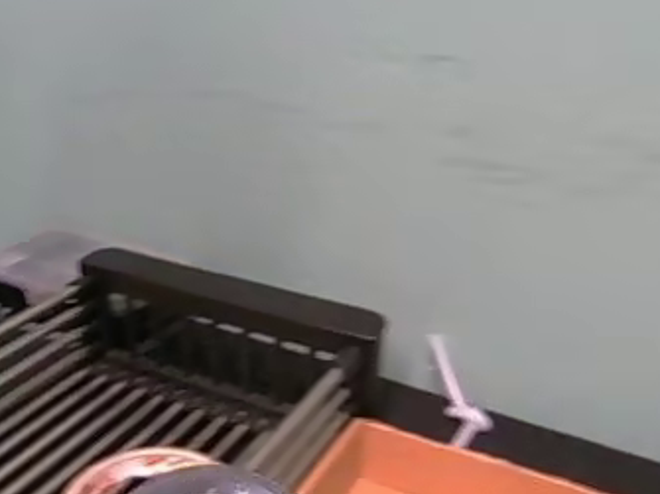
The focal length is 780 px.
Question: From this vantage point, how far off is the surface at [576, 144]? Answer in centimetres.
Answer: It's about 44.2cm away.

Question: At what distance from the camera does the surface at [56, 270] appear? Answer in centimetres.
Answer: 58.2cm.

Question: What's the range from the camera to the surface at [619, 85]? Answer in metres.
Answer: Estimated at 0.423m.

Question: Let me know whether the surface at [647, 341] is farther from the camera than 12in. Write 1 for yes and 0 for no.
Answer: 1

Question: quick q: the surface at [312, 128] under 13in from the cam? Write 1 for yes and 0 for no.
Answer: 0

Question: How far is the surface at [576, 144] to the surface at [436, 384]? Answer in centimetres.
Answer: Close to 18.7cm.

